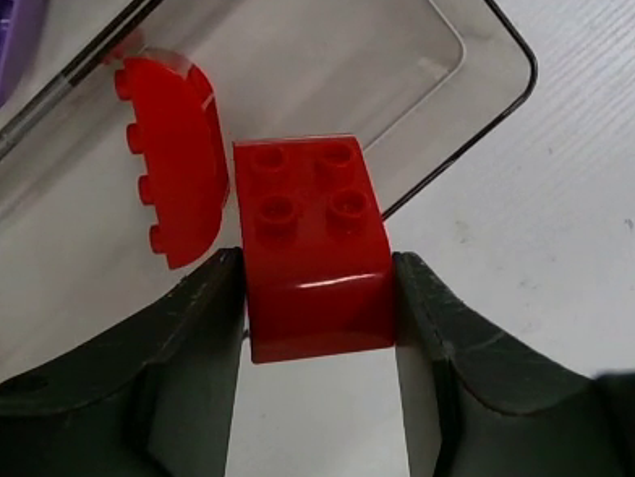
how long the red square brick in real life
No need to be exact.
Roughly 5 centimetres.
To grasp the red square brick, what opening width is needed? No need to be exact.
Roughly 3 centimetres.
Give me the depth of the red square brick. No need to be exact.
Roughly 14 centimetres.
